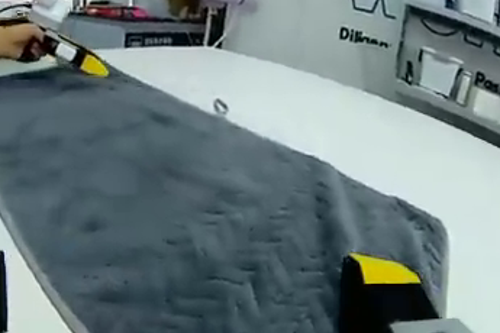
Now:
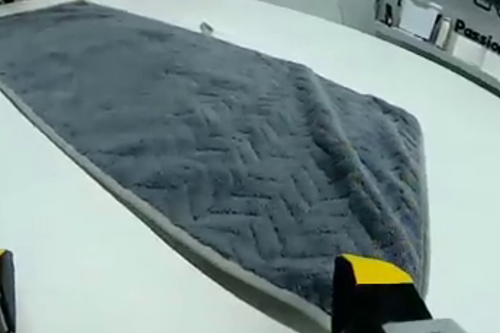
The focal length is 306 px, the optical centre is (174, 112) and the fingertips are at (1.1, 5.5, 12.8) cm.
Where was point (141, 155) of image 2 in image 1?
[122, 302]
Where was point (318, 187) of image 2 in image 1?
out of view
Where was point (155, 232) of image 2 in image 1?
out of view
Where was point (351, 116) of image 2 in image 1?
[373, 231]
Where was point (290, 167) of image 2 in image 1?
[294, 319]
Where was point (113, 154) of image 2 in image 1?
[91, 298]
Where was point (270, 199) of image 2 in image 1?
out of view
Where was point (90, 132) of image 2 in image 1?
[70, 262]
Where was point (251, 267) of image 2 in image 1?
out of view
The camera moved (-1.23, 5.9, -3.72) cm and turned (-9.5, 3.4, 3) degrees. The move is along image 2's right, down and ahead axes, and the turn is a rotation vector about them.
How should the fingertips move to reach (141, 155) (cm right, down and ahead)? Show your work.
Same point in image 1: (122, 302)
Lens distortion: too large to triangulate
Depth by eye: about 20.8 cm
Right of the camera = (x - centre x) * depth / focal length = (141 - 174) * 20.8 / 306 = -2.2 cm
Down from the camera = (y - centre y) * depth / focal length = (155 - 112) * 20.8 / 306 = 2.9 cm
Offset = (right, down, depth) - fingertips = (-2.2, 2.9, 20.8) - (1.1, 5.5, 12.8) = (-3.3, -2.6, 8.0) cm
If I closed now, would that point be between the fingertips? no
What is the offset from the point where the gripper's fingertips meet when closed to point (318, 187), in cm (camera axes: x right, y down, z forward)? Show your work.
Same point in image 1: out of view, so can't triangulate
Depth by eye: about 18.8 cm
Right of the camera: about 9.8 cm
Down from the camera: about 5.2 cm
Offset = (right, down, depth) - fingertips = (9.8, 5.2, 18.8) - (1.1, 5.5, 12.8) = (8.7, -0.3, 6.0) cm
If I closed now, would that point be between the fingertips? no
